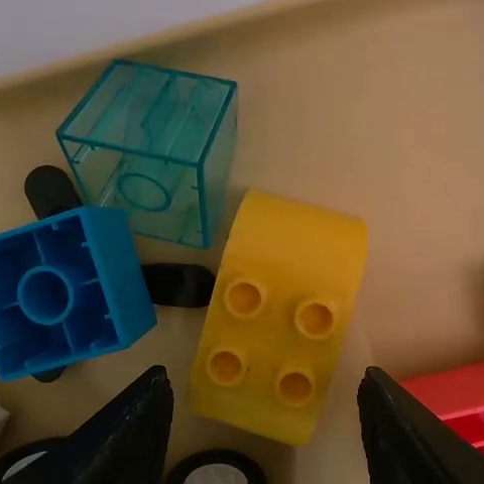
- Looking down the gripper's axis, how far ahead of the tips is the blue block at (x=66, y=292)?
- 8 millimetres
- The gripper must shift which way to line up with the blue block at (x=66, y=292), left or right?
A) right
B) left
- B
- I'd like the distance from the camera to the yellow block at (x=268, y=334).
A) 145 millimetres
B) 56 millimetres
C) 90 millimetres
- C
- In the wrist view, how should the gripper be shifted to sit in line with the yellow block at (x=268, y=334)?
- 1 millimetre to the right and 15 millimetres up
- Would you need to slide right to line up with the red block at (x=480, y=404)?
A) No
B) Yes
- B
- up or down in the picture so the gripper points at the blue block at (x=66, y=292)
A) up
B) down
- A
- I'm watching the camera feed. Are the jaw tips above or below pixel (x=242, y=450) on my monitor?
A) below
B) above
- B
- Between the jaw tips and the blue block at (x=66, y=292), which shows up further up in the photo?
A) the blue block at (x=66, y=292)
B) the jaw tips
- A
